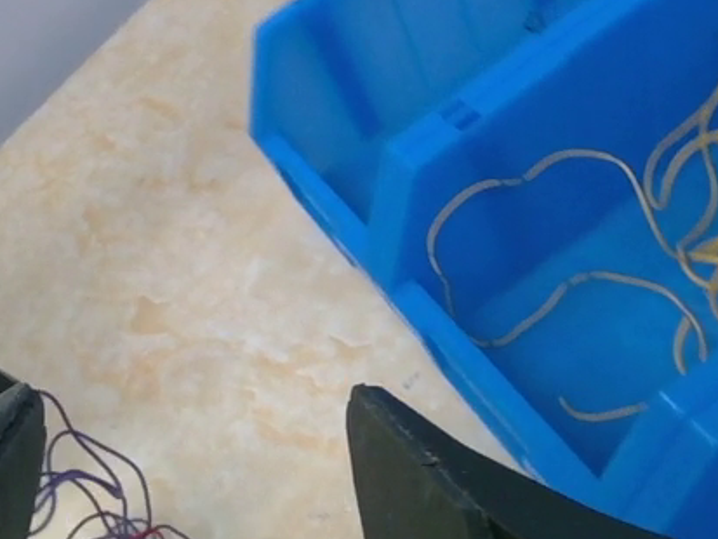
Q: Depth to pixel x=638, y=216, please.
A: Pixel x=638, y=216 sits about 40.0cm away.
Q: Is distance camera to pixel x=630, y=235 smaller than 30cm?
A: no
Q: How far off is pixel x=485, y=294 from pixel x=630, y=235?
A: It's about 7.4cm.
